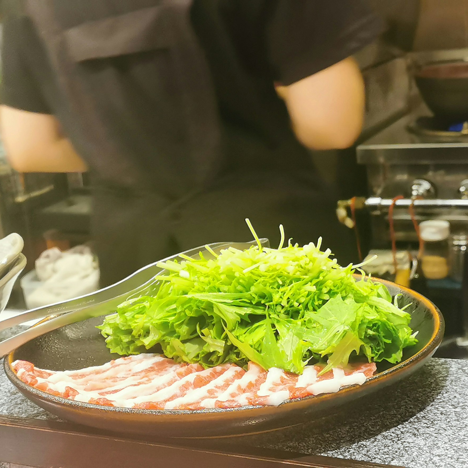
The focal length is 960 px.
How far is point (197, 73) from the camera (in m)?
1.017
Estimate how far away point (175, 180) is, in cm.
108.4
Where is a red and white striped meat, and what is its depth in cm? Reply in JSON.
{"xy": [186, 382], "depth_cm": 56.7}
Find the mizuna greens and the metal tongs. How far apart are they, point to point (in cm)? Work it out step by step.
Mizuna greens: pixel (264, 311), depth ≈ 58.2 cm
Metal tongs: pixel (59, 318), depth ≈ 63.6 cm
Gap across the image ≈ 13.4 cm
Depth gap = 63.6 - 58.2 = 5.4 cm
Total distance = √(gap across the image² + depth gap²) = √(13.4² + 5.4²) = 14.4 cm
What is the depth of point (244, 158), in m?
1.067
